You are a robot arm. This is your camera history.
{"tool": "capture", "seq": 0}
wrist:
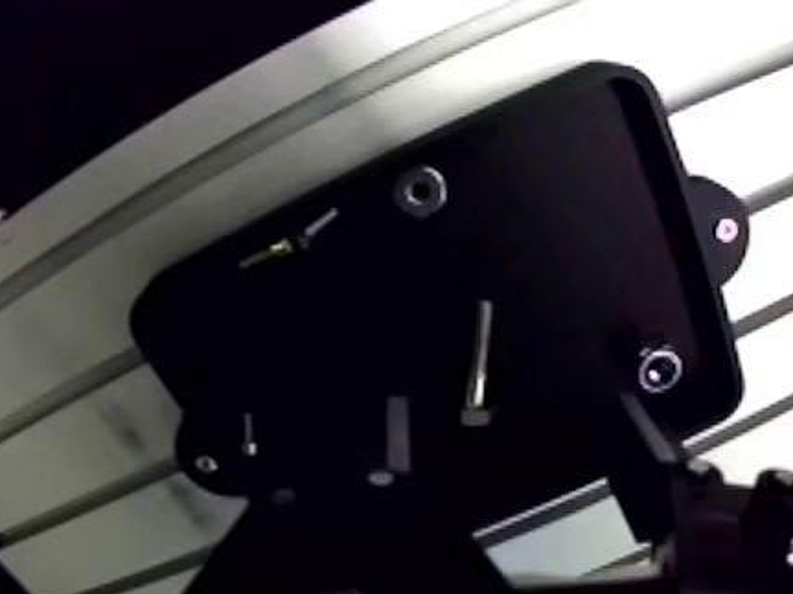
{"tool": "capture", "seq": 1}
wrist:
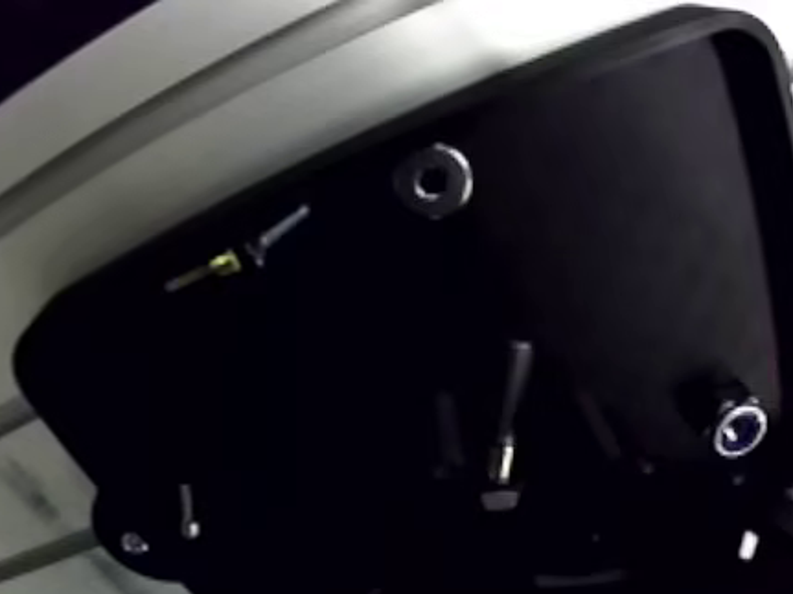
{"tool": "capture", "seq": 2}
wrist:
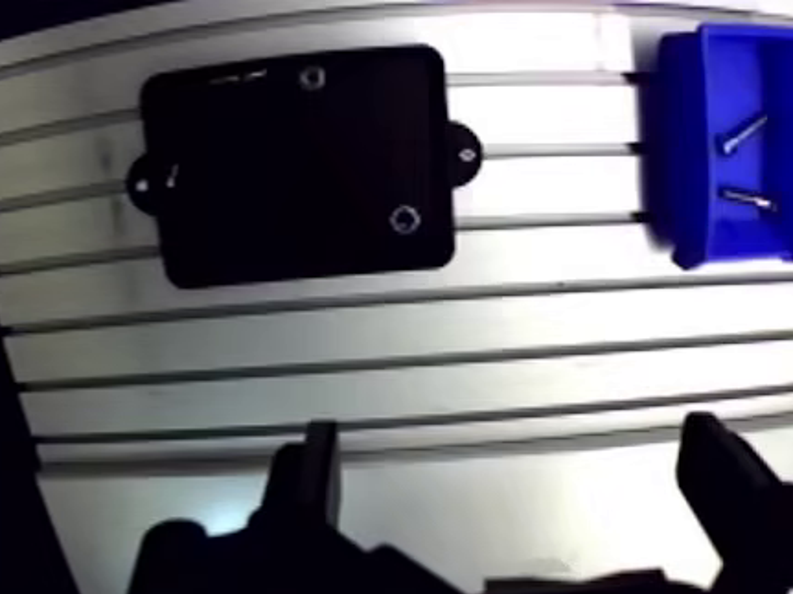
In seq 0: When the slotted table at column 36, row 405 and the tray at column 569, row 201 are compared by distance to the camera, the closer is the tray.
